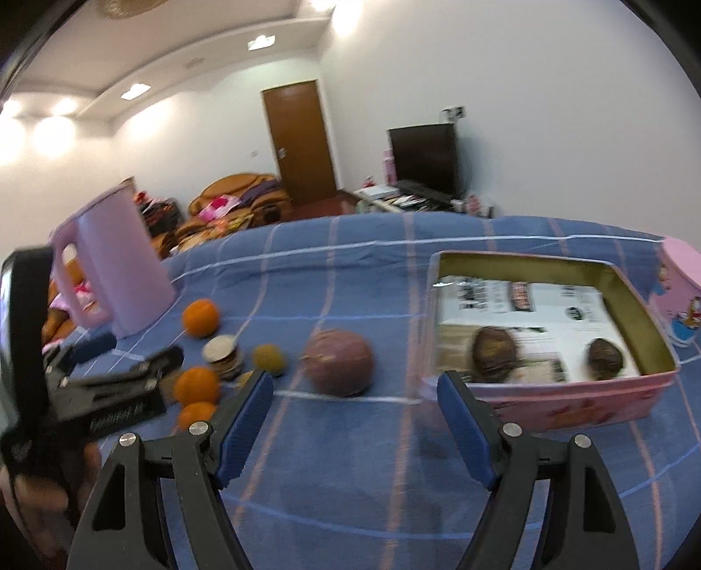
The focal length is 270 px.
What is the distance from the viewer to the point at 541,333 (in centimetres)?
18.9

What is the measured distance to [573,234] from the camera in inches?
8.80

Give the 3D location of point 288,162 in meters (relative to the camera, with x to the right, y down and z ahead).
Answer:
(-1.006, -2.163, 3.687)

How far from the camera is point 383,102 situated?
6.304 feet

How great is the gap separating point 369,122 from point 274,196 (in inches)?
55.16

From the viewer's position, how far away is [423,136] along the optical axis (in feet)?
4.521

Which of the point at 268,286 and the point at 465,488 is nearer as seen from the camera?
the point at 465,488

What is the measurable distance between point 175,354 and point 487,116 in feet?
5.056

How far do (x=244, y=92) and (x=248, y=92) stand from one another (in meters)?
0.063

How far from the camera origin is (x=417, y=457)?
137 mm

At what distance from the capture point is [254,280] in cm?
32.8

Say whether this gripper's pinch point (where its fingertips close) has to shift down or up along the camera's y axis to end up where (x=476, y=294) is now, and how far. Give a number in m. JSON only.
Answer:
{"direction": "up", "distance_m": 0.044}

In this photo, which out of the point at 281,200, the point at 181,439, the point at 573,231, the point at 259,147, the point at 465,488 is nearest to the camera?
the point at 181,439

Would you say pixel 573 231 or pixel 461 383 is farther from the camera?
pixel 573 231

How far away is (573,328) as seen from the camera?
18.3 centimetres

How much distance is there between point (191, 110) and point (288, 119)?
157.8 cm

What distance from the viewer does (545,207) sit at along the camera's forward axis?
3.049 ft

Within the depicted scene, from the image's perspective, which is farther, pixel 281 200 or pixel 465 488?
pixel 281 200

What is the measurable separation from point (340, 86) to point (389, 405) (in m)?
3.735

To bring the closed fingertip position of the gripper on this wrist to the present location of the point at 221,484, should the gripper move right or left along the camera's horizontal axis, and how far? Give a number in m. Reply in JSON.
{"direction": "left", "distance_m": 0.038}

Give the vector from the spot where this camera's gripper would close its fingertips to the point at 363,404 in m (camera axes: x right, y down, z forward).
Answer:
(0.006, 0.033, 0.047)

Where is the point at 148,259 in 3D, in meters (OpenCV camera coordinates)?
(-0.312, -0.065, 0.320)

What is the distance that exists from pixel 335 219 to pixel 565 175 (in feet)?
3.531

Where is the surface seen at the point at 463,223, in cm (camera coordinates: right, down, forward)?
(12.0, -8.6, 26.9)

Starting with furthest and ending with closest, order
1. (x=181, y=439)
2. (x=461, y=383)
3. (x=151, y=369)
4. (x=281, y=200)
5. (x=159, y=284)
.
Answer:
(x=281, y=200)
(x=159, y=284)
(x=151, y=369)
(x=461, y=383)
(x=181, y=439)

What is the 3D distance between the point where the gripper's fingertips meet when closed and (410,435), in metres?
0.062

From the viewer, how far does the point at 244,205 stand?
9.893 ft
